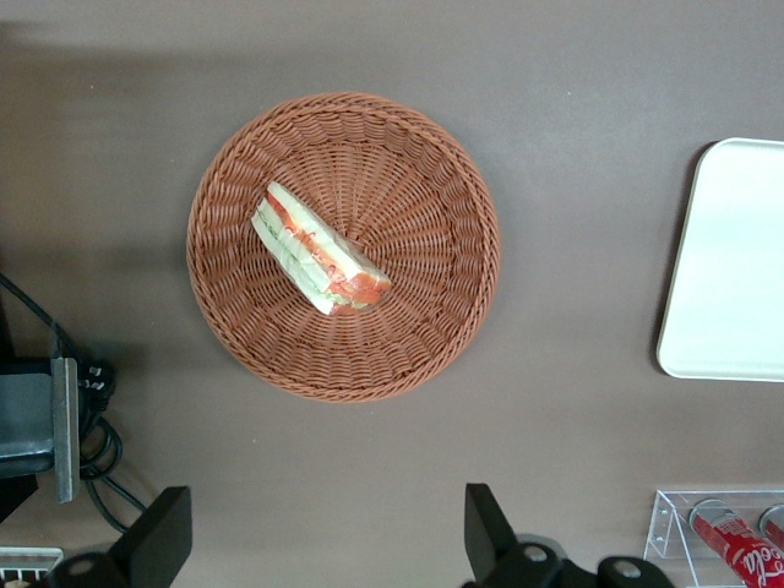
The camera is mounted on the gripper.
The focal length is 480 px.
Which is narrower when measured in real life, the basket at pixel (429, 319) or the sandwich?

the sandwich

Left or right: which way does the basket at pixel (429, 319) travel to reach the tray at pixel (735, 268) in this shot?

right

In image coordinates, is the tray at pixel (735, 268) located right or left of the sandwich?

right

